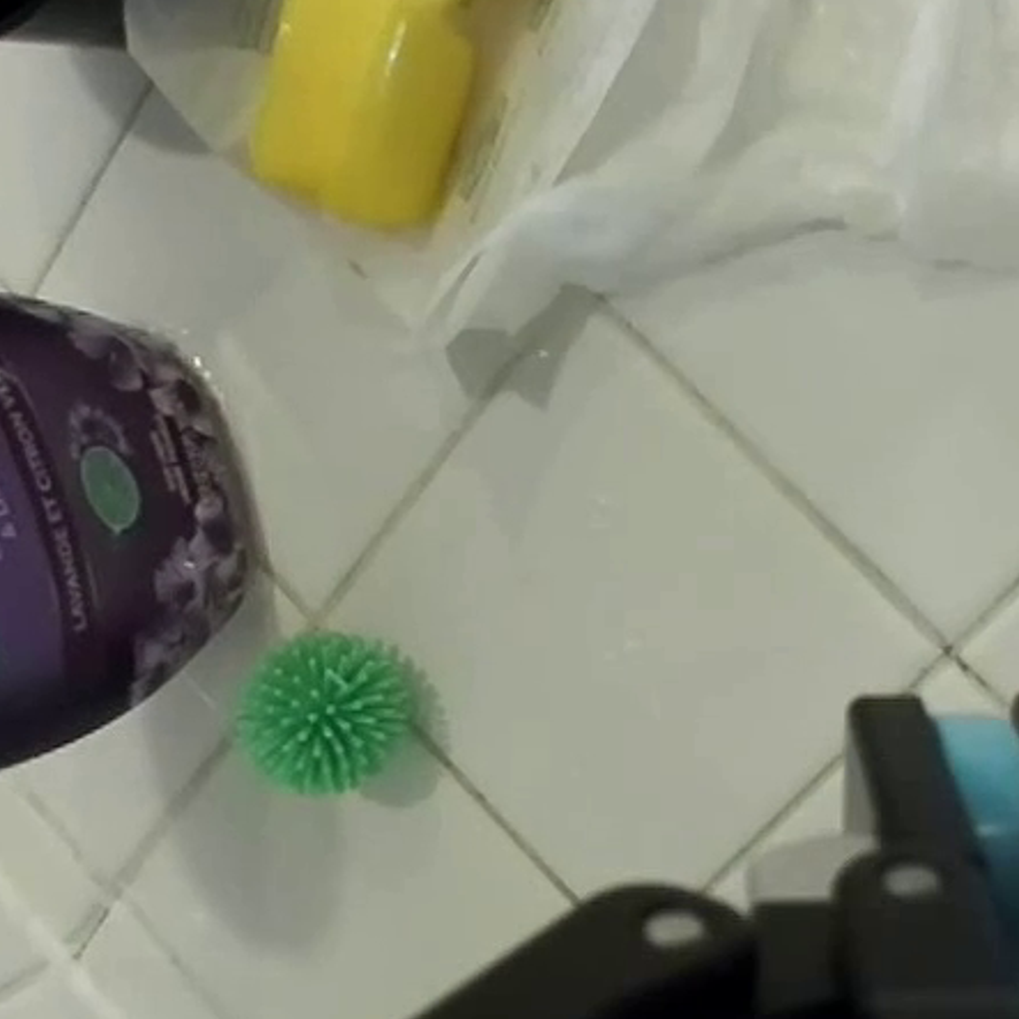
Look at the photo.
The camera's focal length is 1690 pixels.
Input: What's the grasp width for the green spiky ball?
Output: Around 0.041 m, I'd say.
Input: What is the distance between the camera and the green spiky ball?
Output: Estimated at 0.382 m.
